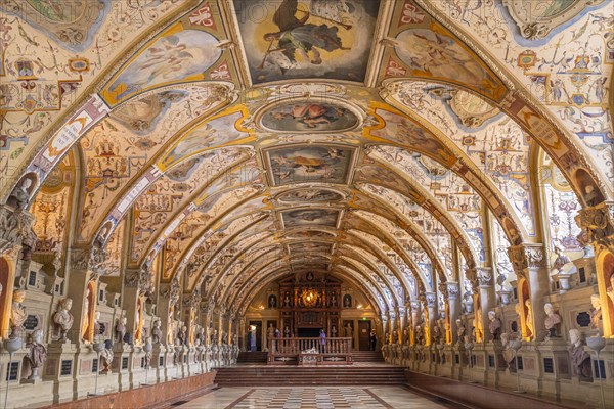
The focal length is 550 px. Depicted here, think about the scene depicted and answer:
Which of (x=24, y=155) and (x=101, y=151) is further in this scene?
(x=101, y=151)

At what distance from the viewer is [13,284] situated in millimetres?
10820

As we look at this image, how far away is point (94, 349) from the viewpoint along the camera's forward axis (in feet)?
46.5

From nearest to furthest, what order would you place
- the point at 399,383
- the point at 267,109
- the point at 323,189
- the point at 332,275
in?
1. the point at 267,109
2. the point at 323,189
3. the point at 399,383
4. the point at 332,275

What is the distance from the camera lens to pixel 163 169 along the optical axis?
1548 cm

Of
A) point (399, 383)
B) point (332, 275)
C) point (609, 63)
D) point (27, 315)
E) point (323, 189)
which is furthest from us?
point (332, 275)

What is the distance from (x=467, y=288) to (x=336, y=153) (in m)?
8.44

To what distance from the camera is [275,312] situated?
50500mm

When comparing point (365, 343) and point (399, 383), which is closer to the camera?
point (399, 383)

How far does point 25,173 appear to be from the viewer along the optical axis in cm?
1039

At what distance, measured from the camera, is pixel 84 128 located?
11.2m

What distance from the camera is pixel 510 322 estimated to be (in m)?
16.3

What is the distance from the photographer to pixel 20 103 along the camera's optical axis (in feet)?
34.4

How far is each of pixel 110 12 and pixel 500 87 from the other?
730cm

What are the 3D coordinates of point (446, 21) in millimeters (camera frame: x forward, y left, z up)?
(9641, -2447, 3199)

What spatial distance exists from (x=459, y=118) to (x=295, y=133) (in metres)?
5.00

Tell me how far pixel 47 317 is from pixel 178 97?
19.9 feet

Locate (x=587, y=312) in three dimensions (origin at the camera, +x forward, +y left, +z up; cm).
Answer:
(1162, -593, -228)

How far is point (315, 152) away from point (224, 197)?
16.6 ft

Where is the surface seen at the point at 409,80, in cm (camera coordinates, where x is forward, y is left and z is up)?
(1221, -228, 276)

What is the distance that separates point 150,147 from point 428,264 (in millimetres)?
17158

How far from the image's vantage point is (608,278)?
10188 millimetres

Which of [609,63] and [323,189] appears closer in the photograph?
[609,63]
